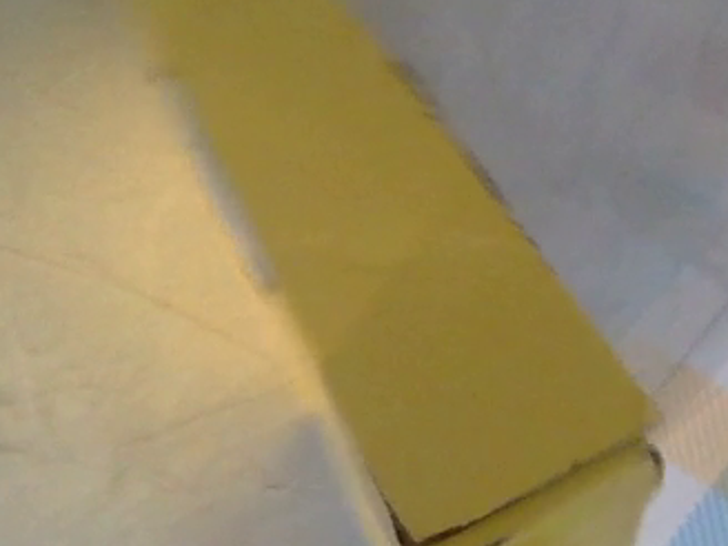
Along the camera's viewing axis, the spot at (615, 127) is 39.3 centimetres out.
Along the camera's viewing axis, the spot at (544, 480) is 8.7 centimetres out.
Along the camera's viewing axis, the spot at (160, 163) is 20.3 centimetres out.
